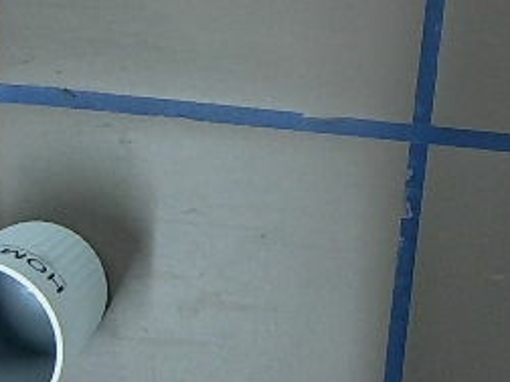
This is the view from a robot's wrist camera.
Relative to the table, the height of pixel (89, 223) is 0.0 in.
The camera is 19.8 in above the table.
